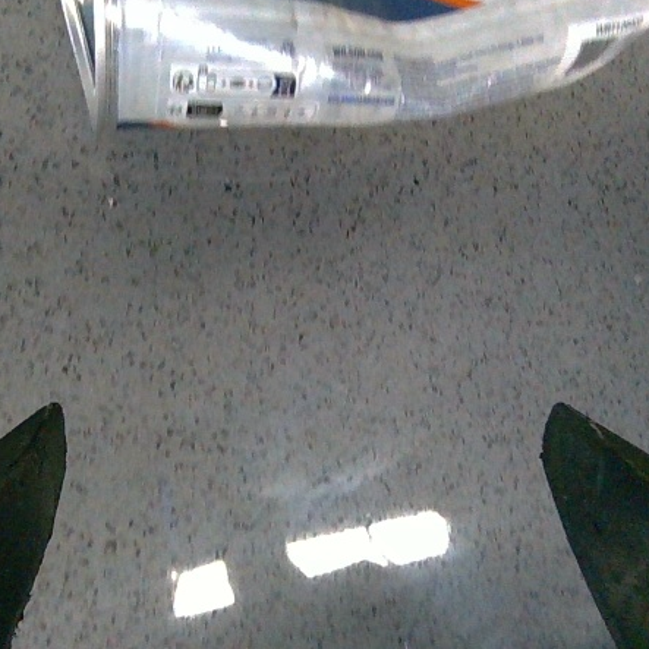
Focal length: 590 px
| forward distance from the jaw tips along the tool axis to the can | 8.9 cm |
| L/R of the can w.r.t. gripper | left |
